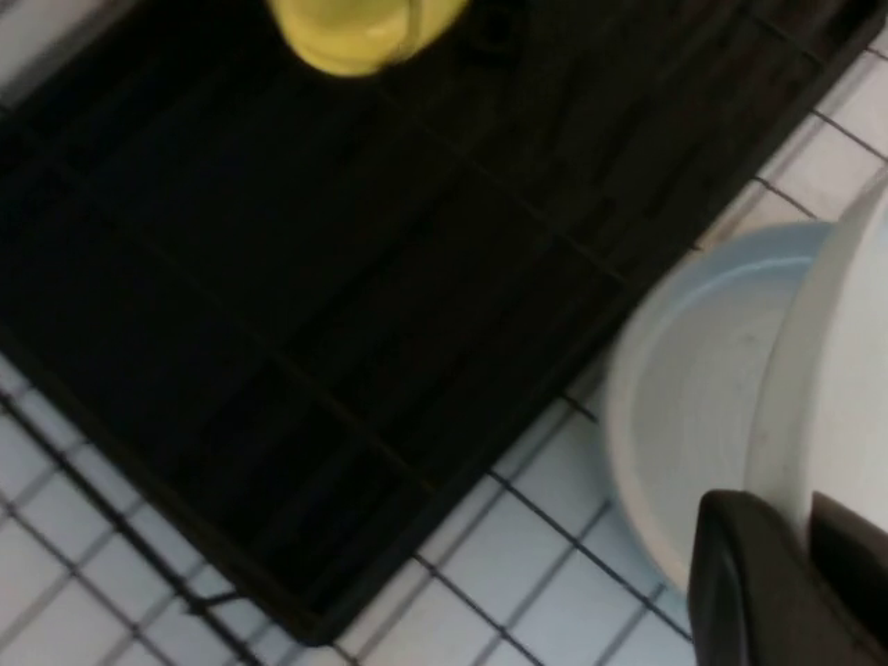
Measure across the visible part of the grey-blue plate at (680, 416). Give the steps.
Actual size ≈ 14.2 cm
Opposite edges: (636, 538), (741, 237)
Apparent size = √((741 − 636)² + (538 − 237)²) = 319 px
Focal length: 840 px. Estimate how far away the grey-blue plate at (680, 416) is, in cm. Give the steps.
Distance from the camera = focal length × actual size ÷ apparent size = 840 × 14.2 ÷ 319 = 37.4 cm
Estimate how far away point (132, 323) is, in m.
0.393
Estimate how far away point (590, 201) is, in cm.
40.6
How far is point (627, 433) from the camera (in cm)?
36.7
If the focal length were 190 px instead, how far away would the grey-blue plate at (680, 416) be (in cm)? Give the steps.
Distance from the camera = focal length × actual size ÷ apparent size = 190 × 14.2 ÷ 319 = 8.5 cm
